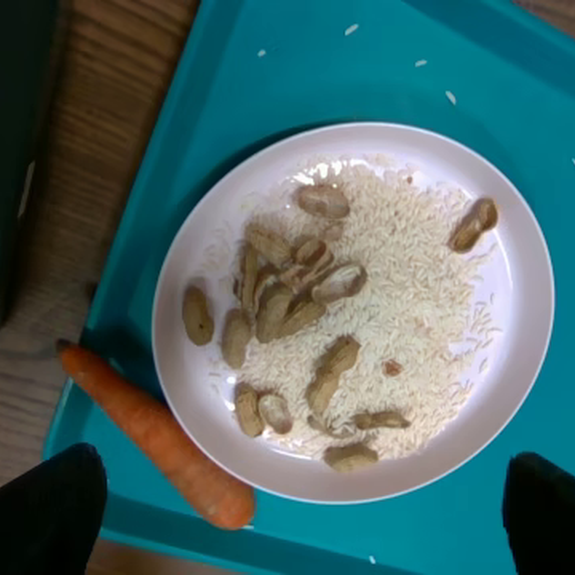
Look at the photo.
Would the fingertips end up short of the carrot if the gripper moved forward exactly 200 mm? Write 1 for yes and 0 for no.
0
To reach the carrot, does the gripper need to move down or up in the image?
Down
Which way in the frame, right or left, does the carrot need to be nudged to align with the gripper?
Right
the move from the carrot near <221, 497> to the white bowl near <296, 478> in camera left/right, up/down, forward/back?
Right 35 mm, up 3 mm and forward 17 mm
